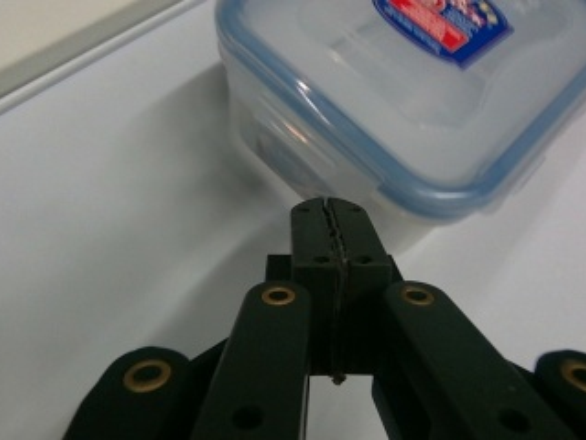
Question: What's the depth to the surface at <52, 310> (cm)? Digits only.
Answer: 11.4

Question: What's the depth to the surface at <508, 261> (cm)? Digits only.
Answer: 14.6

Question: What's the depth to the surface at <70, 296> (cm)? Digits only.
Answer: 11.7

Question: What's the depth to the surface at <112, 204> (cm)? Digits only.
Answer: 13.1

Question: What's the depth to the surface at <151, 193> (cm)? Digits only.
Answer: 13.5

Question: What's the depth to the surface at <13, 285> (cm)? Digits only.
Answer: 11.5

